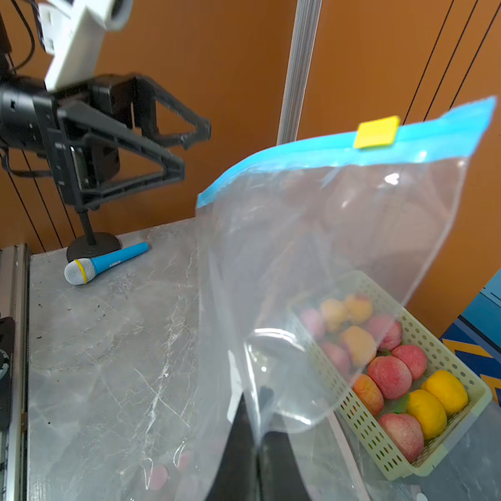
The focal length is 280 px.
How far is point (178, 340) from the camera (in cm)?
54.0
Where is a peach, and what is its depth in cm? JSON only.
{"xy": [388, 371], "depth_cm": 47.5}
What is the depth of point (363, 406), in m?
0.416
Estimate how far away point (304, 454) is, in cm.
42.8
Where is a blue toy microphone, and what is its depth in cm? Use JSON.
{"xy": [84, 268], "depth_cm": 58.7}
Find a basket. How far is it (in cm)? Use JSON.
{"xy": [390, 461], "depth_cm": 39.4}
